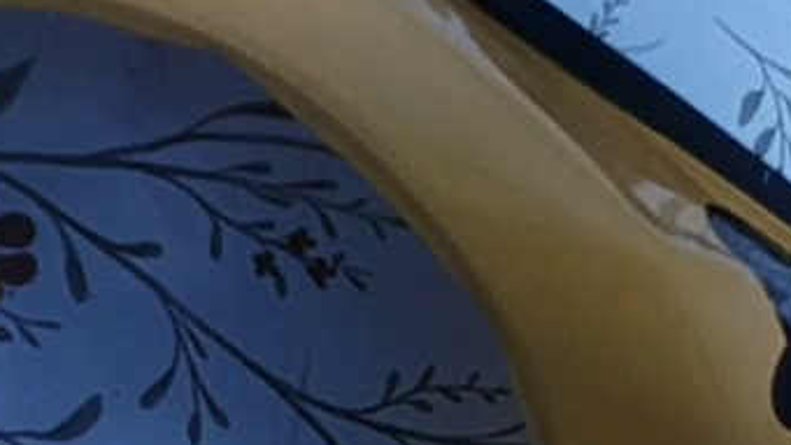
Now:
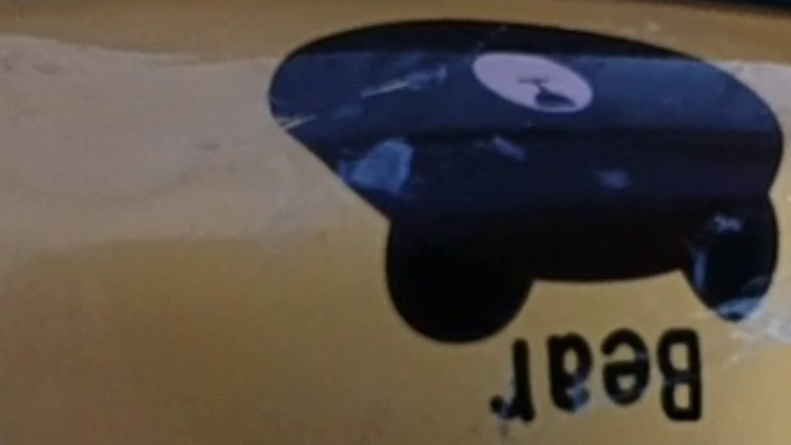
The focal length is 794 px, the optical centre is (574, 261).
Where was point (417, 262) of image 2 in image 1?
moved
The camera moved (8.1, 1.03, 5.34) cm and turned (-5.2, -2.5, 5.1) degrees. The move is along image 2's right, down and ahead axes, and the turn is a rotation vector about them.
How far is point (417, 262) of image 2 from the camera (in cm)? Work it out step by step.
Same point in image 1: it moved, so can't triangulate
Estimated depth ≈ 6.7 cm
